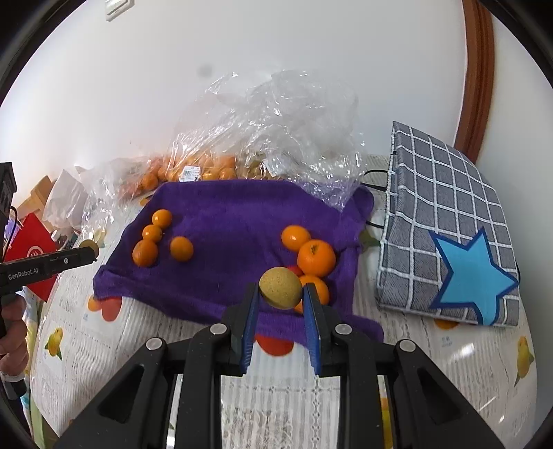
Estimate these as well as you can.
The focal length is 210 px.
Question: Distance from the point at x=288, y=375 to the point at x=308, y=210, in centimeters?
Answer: Approx. 21.5 centimeters.

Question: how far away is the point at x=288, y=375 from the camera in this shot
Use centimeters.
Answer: Approx. 17.2 centimeters.

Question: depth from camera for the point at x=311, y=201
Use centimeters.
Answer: Approx. 29.8 centimeters.

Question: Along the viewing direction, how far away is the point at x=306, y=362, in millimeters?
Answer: Approx. 179 millimeters.

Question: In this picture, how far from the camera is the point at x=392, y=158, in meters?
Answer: Approx. 0.300 meters.

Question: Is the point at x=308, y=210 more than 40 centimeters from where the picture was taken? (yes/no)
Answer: No.

